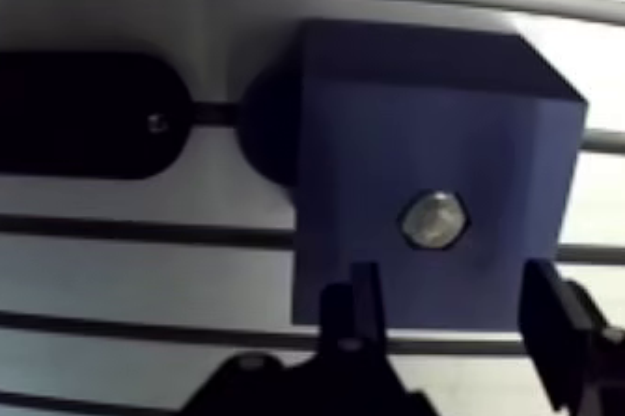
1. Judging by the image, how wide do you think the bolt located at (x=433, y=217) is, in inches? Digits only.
0.7
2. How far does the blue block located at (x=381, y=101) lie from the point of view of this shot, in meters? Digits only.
0.176
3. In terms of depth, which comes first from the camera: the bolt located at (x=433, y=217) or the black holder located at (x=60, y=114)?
bolt
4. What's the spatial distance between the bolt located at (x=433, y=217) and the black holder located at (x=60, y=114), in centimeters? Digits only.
13.5
